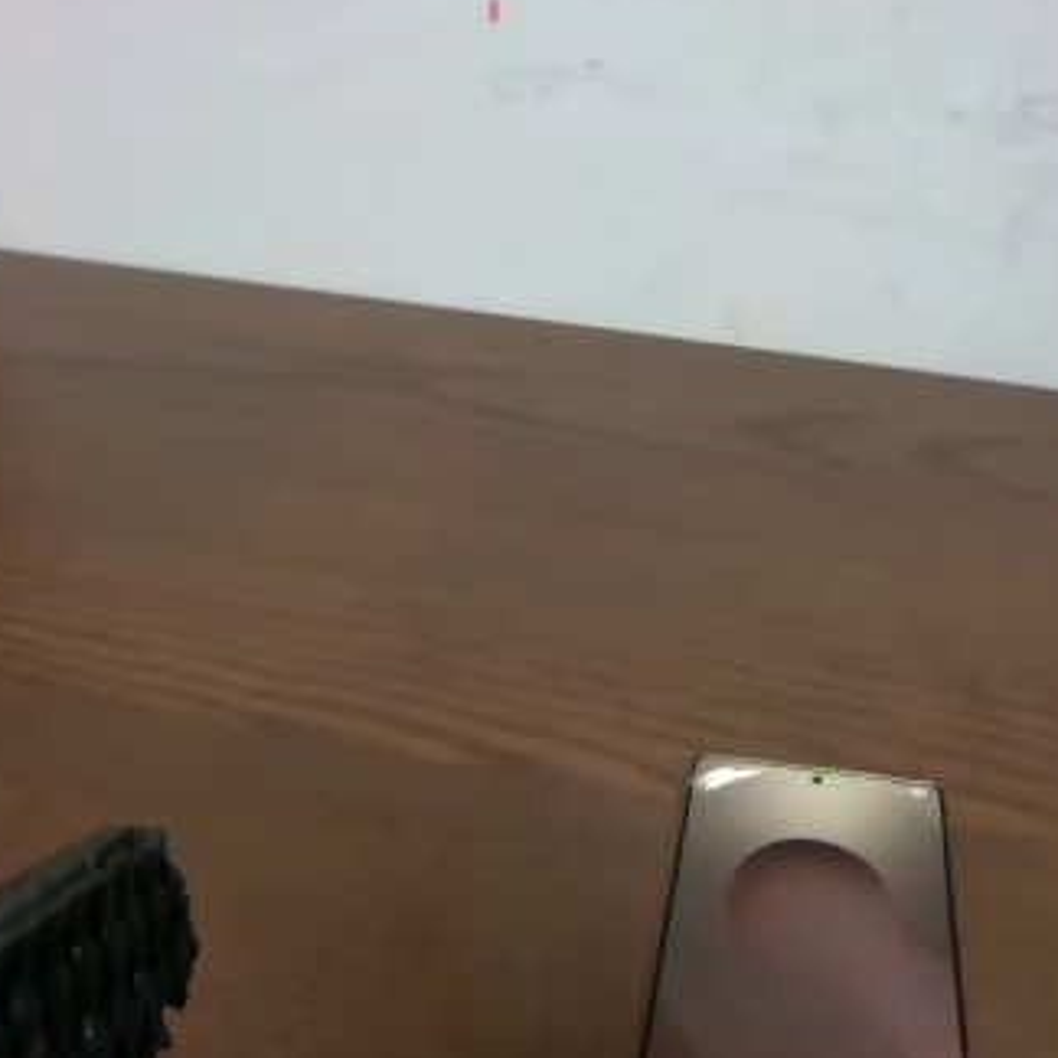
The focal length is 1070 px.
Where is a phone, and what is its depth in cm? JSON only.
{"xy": [808, 1010], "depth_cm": 26.4}
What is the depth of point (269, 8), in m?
0.56
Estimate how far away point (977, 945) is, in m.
0.29
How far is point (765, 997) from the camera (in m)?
0.27
